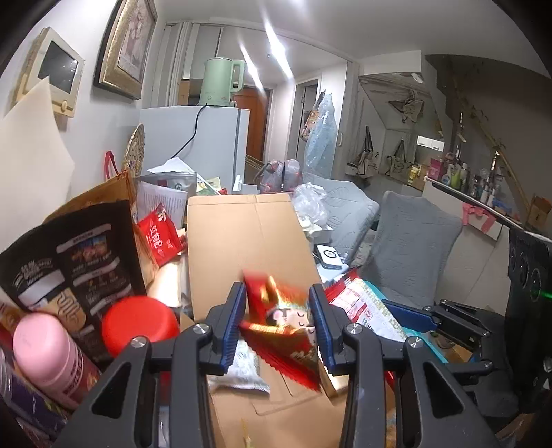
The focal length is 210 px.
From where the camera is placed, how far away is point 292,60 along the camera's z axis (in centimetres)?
192.3

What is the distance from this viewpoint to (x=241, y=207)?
429 mm

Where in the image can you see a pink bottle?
(48,352)

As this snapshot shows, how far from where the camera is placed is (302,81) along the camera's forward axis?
2.398 meters

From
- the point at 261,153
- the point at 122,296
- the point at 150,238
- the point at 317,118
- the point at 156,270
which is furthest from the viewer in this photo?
the point at 261,153

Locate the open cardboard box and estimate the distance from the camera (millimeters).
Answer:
(248, 248), 376 millimeters

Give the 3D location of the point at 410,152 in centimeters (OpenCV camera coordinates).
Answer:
(171.0, -102.0, 213.3)

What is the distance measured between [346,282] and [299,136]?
3.169 m

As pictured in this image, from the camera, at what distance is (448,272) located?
1244mm

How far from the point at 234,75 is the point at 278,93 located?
287.1cm

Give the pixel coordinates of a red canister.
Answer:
[140, 324]

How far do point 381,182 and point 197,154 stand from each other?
201.6cm

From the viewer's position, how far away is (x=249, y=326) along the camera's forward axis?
9.1 cm

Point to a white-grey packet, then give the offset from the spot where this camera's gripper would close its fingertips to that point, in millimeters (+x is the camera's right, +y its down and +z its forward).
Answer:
(243, 370), offset (-45, 164, 127)

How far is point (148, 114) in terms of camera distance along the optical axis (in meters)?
0.682

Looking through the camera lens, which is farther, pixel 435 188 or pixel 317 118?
pixel 317 118

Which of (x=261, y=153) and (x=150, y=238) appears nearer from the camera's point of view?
(x=150, y=238)

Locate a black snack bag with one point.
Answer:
(69, 262)

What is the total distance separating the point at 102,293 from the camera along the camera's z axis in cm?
21.5

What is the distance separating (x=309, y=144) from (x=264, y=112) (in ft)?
6.304

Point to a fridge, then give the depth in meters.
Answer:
[207,145], 0.848 meters

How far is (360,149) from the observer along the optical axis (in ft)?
6.236

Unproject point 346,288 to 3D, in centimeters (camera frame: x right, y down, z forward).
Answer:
(5.4, 4.2, 15.1)
